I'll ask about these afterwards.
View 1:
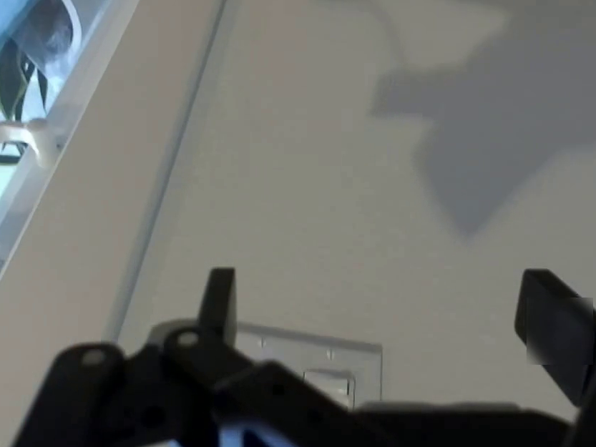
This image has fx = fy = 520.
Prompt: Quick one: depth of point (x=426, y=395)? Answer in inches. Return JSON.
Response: {"result_in": 13.8}

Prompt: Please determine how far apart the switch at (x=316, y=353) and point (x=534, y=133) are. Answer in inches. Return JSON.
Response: {"result_in": 13.1}

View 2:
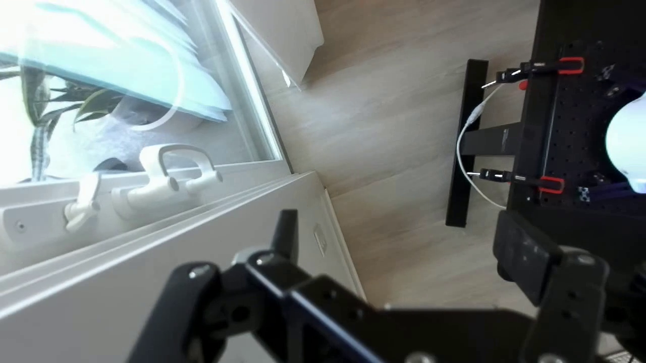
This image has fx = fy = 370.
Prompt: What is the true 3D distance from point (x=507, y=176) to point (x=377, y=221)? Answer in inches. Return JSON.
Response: {"result_in": 30.9}

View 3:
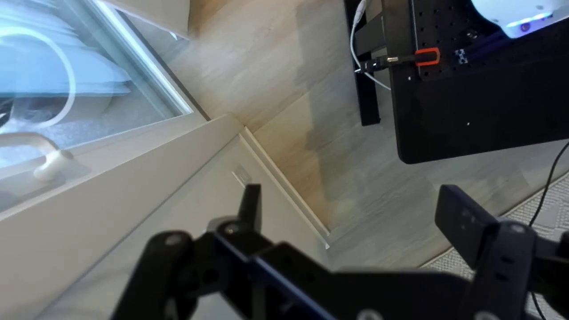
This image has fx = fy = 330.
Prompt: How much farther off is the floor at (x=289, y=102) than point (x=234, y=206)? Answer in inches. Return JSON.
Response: {"result_in": 22.3}

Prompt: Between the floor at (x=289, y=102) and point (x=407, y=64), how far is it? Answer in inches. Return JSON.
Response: {"result_in": 30.5}

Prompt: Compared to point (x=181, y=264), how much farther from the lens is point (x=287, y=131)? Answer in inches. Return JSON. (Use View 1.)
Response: {"result_in": 3.9}

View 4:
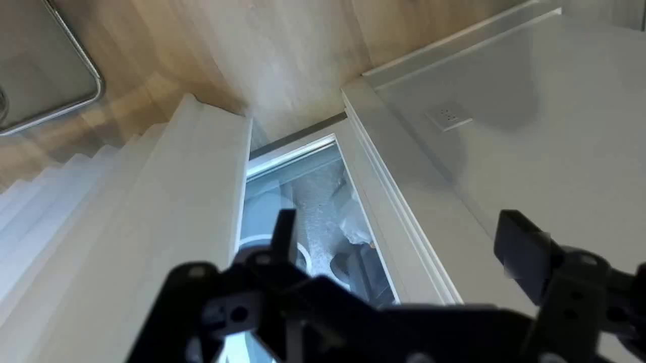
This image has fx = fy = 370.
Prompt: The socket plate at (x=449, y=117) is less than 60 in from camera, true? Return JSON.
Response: {"result": true}

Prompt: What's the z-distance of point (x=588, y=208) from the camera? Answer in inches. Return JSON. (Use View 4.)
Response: {"result_in": 21.0}

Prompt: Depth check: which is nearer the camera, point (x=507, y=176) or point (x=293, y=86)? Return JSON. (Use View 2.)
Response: {"result": "point (x=507, y=176)"}

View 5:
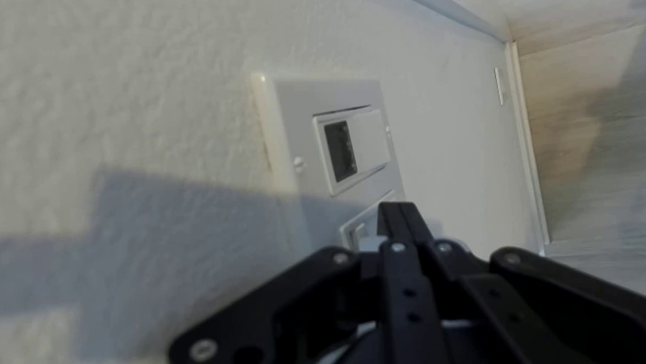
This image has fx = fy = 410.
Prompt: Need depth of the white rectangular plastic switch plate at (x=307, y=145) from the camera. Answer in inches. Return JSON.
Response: {"result_in": 6.0}

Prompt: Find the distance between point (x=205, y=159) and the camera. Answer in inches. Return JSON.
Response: {"result_in": 4.6}

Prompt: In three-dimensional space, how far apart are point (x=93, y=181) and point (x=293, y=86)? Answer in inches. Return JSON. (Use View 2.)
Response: {"result_in": 46.0}

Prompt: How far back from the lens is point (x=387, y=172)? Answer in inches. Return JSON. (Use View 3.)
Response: {"result_in": 54.6}

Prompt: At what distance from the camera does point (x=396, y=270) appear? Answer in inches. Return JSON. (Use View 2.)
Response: {"result_in": 57.6}

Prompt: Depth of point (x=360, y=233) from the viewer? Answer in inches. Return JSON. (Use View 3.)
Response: {"result_in": 57.0}

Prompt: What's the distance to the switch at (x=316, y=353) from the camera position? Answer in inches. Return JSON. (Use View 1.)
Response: {"result_in": 13.7}

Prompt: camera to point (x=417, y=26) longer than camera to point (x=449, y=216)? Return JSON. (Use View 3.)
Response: {"result": true}

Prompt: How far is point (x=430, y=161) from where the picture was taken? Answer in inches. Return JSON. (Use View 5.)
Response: {"result_in": 12.5}

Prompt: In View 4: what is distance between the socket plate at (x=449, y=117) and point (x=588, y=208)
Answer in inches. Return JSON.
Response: {"result_in": 15.1}

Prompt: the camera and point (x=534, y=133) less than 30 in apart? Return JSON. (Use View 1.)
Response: {"result": true}

